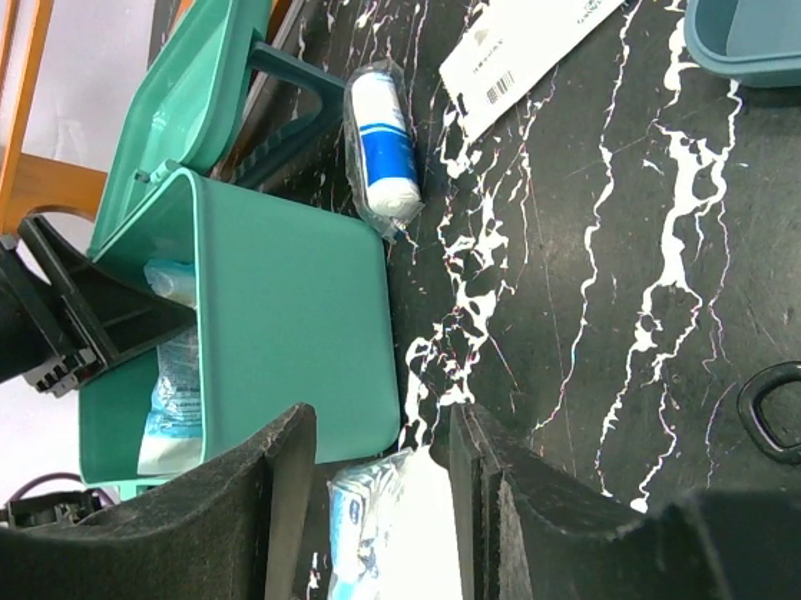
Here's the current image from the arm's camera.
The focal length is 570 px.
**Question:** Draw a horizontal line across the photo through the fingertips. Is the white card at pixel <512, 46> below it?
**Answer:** no

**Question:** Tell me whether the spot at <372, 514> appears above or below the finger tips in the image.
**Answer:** below

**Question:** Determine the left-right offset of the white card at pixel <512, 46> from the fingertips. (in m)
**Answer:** right by 0.062 m

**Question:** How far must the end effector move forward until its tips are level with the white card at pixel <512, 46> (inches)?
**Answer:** 8.5 in

